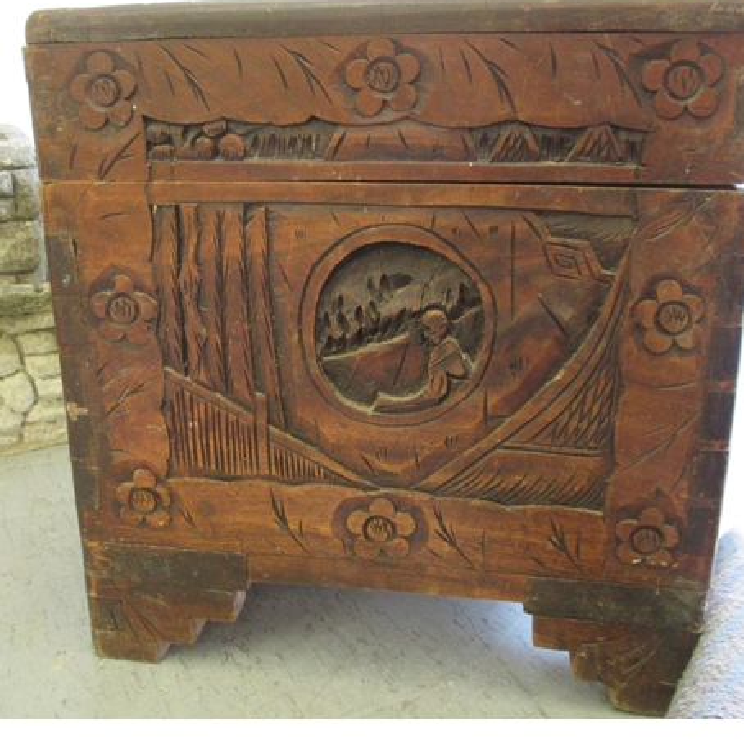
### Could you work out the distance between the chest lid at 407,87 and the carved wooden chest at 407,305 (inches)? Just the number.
5.9

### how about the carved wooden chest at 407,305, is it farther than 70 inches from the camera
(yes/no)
No

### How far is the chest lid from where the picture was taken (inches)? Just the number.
31.6

